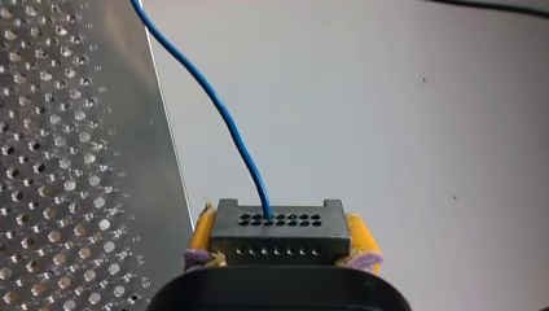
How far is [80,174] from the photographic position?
1.125 ft

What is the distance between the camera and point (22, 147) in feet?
1.087

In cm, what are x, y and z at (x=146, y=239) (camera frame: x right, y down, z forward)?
(-11.6, 6.5, 35.2)

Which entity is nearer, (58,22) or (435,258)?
(58,22)

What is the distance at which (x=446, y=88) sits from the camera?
4.342ft

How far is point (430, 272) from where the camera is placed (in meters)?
1.229

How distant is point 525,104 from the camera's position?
56.20 inches

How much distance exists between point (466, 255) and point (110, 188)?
1.231 meters

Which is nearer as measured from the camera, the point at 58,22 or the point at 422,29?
the point at 58,22

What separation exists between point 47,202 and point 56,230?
24 mm

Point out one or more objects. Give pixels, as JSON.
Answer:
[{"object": "cable", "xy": [220, 110]}, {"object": "black connector", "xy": [279, 232]}]

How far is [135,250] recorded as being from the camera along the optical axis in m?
0.348

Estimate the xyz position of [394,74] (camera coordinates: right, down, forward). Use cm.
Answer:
(38.3, -29.7, 126.5)

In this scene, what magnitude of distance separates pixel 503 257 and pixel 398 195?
17.57 inches

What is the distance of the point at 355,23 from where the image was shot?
4.088ft

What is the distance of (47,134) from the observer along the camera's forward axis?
0.340 m

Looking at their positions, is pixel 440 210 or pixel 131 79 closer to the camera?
pixel 131 79

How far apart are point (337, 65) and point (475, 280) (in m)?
0.825
